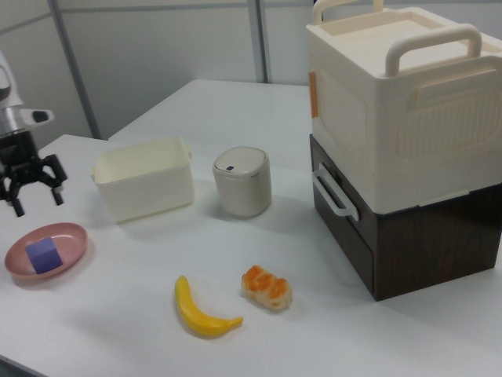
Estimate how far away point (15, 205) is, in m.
1.004
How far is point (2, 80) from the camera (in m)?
0.895
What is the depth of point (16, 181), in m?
0.992
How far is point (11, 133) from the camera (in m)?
0.956
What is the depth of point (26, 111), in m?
0.968
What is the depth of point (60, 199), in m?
0.999
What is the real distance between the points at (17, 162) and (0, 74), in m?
0.185
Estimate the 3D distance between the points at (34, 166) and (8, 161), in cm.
5.0
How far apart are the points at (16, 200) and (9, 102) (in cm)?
20.8
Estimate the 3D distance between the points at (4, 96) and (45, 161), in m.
0.145
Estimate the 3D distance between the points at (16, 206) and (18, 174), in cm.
7.2
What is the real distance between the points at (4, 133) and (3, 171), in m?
0.091
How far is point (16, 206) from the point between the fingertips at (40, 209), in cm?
4.7
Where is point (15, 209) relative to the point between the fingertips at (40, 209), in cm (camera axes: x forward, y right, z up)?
-0.8, -4.9, 0.0
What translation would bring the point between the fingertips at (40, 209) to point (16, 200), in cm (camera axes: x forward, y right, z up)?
-0.2, -4.9, 1.8
